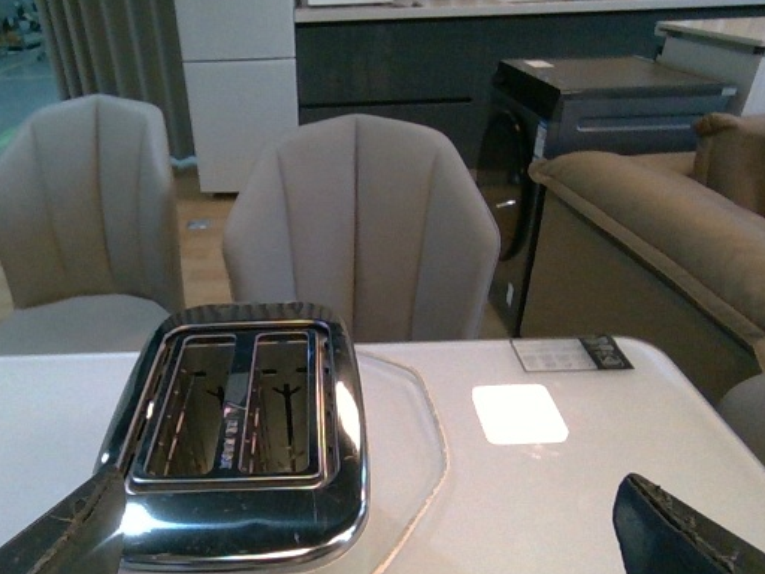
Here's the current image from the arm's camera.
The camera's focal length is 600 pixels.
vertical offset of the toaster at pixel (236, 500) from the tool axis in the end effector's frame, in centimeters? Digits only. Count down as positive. 14.0
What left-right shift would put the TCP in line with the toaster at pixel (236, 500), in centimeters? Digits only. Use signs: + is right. -5.0
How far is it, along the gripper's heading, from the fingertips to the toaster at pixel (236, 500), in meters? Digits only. 0.145
